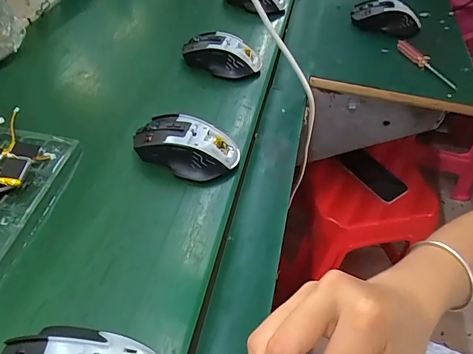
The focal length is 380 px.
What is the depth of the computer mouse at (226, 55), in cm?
53.1
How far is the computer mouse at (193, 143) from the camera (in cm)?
41.0
